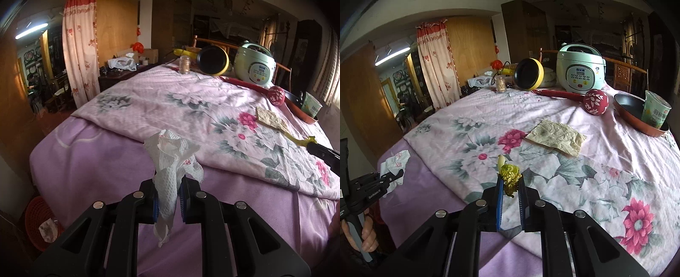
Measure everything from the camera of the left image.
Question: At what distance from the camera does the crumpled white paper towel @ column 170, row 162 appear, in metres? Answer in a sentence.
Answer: The depth of the crumpled white paper towel @ column 170, row 162 is 0.094 metres.

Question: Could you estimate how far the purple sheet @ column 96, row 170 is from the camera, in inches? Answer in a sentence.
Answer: From the lens, the purple sheet @ column 96, row 170 is about 6.5 inches away.

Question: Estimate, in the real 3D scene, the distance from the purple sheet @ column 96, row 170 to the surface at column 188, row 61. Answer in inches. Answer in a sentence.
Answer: A string stretched from the purple sheet @ column 96, row 170 to the surface at column 188, row 61 would measure 20.9 inches.

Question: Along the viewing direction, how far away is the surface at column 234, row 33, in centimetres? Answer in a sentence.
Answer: The surface at column 234, row 33 has a depth from the camera of 317.7 centimetres.

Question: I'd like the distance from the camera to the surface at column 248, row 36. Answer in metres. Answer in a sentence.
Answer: The camera is separated from the surface at column 248, row 36 by 3.021 metres.

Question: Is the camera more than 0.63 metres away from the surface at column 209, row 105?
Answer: No

